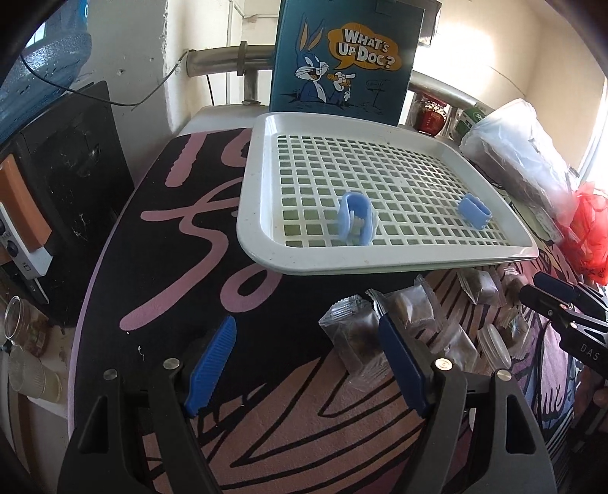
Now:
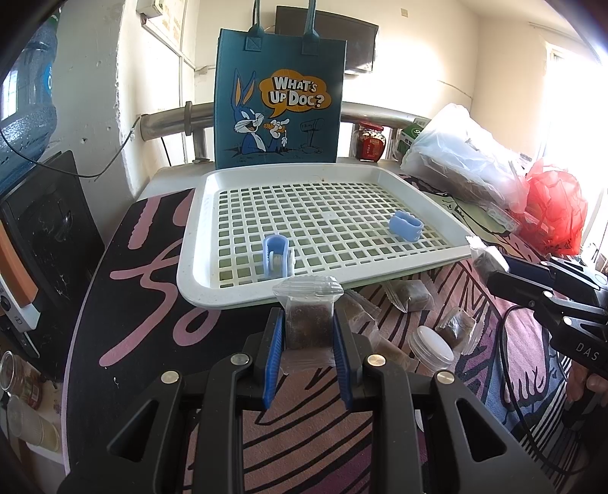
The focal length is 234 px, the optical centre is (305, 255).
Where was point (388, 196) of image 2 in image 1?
[452, 174]
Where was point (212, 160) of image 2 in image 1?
[264, 103]
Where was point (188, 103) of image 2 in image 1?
[243, 42]
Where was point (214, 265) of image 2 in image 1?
[278, 215]
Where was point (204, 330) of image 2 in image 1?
[261, 295]
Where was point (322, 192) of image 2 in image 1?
[389, 156]
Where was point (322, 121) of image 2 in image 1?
[389, 83]
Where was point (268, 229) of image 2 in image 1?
[337, 184]
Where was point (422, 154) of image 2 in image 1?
[483, 140]
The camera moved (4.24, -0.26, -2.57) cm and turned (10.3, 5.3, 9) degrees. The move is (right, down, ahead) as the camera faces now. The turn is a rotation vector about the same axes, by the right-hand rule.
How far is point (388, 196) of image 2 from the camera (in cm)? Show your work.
Same point in image 1: (452, 174)
Lens distortion: too large to triangulate
Depth ≈ 35.1 cm
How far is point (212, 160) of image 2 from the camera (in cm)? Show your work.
Same point in image 1: (264, 103)
Lens distortion: too large to triangulate
Depth ≈ 46.9 cm
